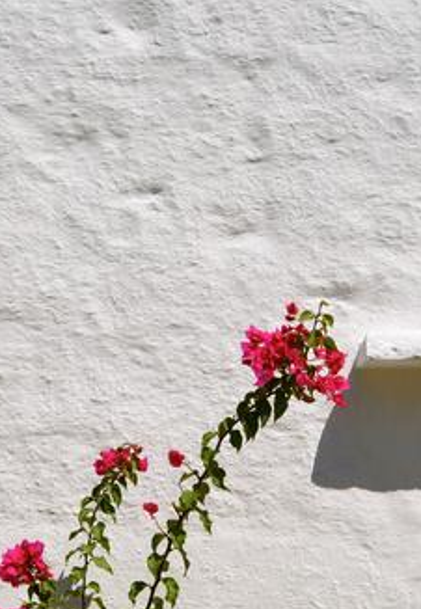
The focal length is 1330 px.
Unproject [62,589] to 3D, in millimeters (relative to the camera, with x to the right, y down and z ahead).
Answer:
(-304, 585, 2694)

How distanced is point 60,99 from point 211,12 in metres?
0.40

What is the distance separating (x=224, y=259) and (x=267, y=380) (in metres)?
0.37

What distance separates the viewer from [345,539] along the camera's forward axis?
279 centimetres

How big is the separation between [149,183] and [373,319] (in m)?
0.57

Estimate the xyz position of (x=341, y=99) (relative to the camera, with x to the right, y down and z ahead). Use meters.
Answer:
(0.29, -0.45, 3.03)

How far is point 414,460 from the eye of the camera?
2838 mm

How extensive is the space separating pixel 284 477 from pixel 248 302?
0.39 m

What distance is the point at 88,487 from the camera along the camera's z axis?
9.10ft

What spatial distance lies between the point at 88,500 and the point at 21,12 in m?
1.14

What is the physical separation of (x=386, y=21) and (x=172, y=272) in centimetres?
76

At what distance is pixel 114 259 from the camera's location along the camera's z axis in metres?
2.91

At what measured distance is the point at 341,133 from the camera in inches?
118

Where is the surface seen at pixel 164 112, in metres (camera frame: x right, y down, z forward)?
(-0.10, -0.42, 3.00)

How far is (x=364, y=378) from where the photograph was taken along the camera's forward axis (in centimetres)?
286

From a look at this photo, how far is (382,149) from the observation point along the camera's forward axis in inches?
118

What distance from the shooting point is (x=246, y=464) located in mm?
2809

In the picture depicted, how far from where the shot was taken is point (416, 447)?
2.84 m
